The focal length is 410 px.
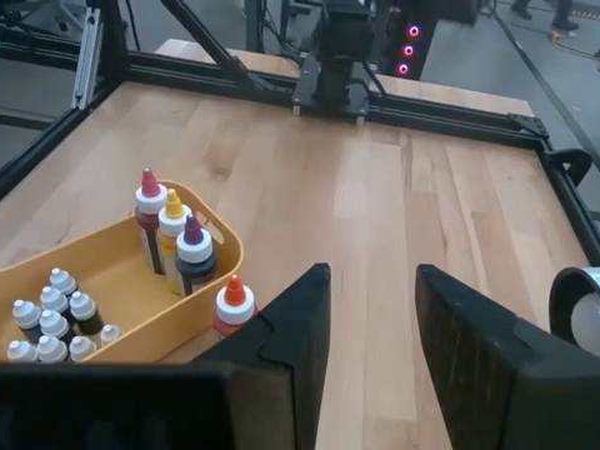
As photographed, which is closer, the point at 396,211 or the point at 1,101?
the point at 396,211

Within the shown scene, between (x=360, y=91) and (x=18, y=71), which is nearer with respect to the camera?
(x=360, y=91)

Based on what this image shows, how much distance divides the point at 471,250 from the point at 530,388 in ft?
1.548

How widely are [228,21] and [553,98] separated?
2.433 meters

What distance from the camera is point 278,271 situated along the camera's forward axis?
44.0 centimetres

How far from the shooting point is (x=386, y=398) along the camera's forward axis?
34.7cm

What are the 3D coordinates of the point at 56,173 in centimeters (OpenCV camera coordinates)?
(-29.9, -6.4, 52.3)

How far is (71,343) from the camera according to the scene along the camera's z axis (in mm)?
314

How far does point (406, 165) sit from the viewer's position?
1.978 ft

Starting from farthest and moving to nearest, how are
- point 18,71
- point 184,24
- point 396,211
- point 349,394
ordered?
point 18,71
point 184,24
point 396,211
point 349,394

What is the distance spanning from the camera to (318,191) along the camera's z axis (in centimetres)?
54.1

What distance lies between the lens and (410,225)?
1.675 feet

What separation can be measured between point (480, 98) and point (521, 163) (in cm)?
21.2

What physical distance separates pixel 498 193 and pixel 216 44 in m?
0.486

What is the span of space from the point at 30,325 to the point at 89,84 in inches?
17.36

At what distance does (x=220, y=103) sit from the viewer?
0.683 m

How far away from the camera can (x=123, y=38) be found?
0.668 m

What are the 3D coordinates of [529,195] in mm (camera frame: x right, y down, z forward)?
(343, -44, 579)

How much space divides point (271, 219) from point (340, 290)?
5.04 inches

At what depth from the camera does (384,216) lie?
51.8 cm

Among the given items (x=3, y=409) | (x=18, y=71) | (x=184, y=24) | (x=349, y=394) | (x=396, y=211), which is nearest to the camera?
(x=3, y=409)

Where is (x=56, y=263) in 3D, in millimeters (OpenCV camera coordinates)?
(-214, 34, 374)
